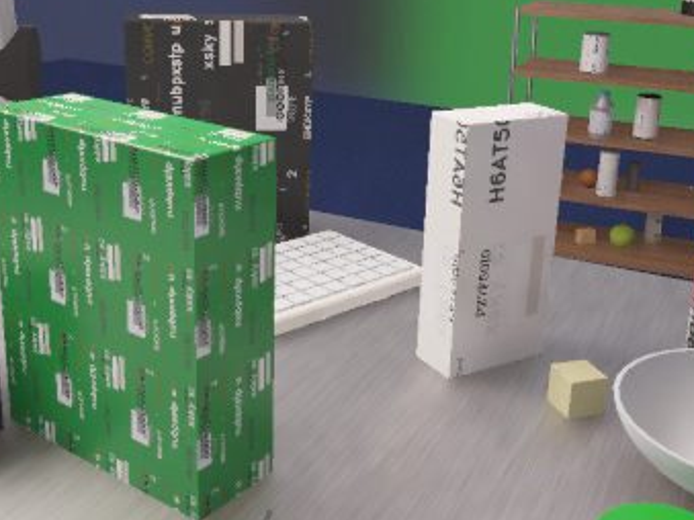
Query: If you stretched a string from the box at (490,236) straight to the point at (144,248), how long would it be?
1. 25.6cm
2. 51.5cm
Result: 1
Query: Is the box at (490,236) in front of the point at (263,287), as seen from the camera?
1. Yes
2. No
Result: 2
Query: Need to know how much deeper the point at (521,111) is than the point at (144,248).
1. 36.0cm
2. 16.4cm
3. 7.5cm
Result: 2
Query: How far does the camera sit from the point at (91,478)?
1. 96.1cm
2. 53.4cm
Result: 2
